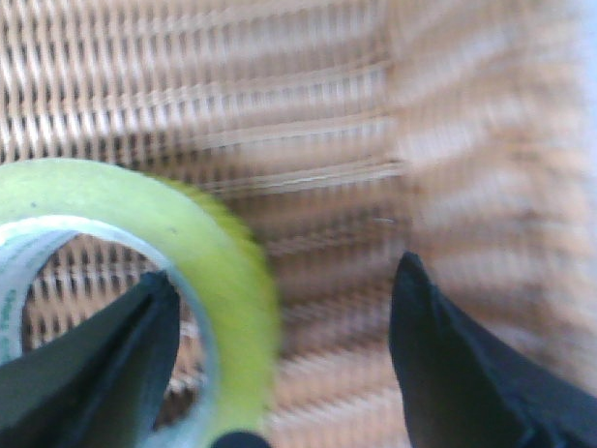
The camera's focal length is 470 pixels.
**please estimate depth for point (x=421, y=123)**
16 cm.

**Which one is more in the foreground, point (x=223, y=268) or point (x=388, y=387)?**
Point (x=223, y=268).

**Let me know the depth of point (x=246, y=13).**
18 cm.

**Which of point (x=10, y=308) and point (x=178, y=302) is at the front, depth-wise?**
Point (x=178, y=302).

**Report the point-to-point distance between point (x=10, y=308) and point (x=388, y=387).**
14 cm.

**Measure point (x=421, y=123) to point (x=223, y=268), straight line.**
8 cm.

